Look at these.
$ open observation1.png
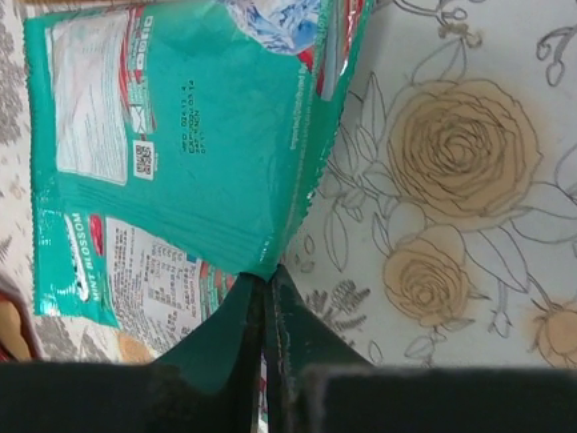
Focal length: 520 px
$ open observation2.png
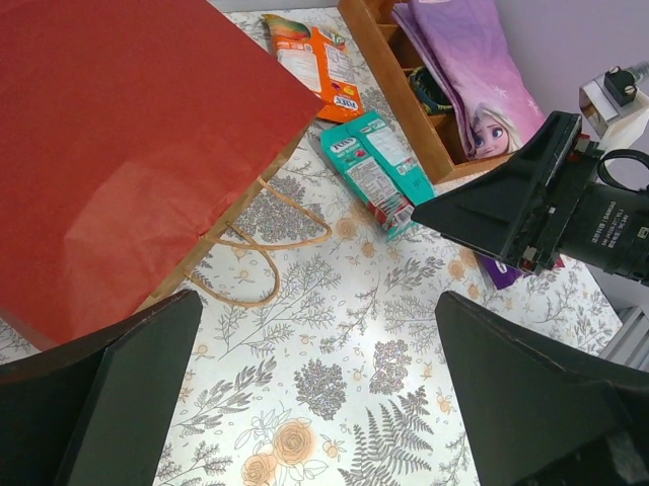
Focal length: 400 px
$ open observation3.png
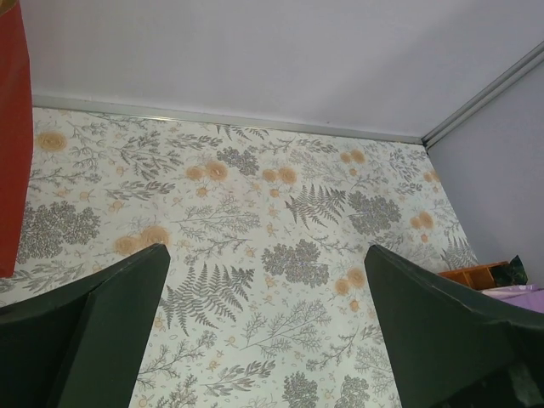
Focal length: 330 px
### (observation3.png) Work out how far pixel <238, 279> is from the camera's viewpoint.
The camera is 20.7 inches from pixel <238, 279>.

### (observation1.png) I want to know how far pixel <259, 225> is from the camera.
I'd estimate 5.4 inches.

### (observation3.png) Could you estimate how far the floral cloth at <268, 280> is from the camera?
21.4 inches or so.

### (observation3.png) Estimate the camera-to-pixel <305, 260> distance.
23.3 inches or so.

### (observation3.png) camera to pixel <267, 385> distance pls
Maybe 18.5 inches.

